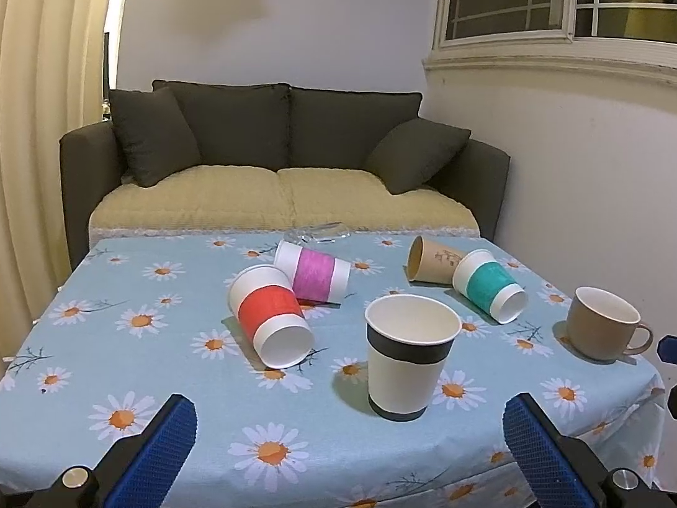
the black-banded paper cup @ x=410, y=331 length: 103 millimeters
real length of the red-sleeved cup @ x=265, y=305: 108 millimeters
grip width for the black-banded paper cup @ x=410, y=331: 60 millimeters
the teal-sleeved cup @ x=482, y=277 camera range: 485 millimeters
the red-sleeved cup @ x=265, y=305 or the black-banded paper cup @ x=410, y=331 nearer camera: the black-banded paper cup
the red-sleeved cup @ x=265, y=305 width estimate: 58 millimeters
